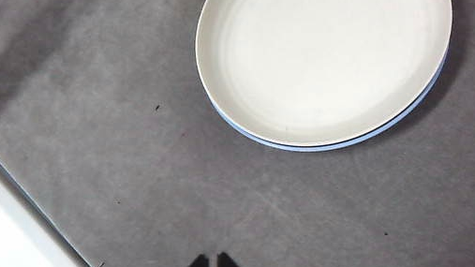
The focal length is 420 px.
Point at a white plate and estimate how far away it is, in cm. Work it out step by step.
Pixel: (323, 41)
Endpoints: (195, 47), (448, 47)
Apparent size = 448 - 195 = 253 px
Actual size ≈ 19.9 cm
Distance = focal length * actual size / apparent size = 420 * 19.9 / 253 = 33.0 cm
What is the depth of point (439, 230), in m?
0.298
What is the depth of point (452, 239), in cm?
29.4
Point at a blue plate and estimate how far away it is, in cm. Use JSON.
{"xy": [345, 143], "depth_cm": 32.0}
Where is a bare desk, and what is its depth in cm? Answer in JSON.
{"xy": [90, 92], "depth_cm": 44.5}
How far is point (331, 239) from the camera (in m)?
0.321
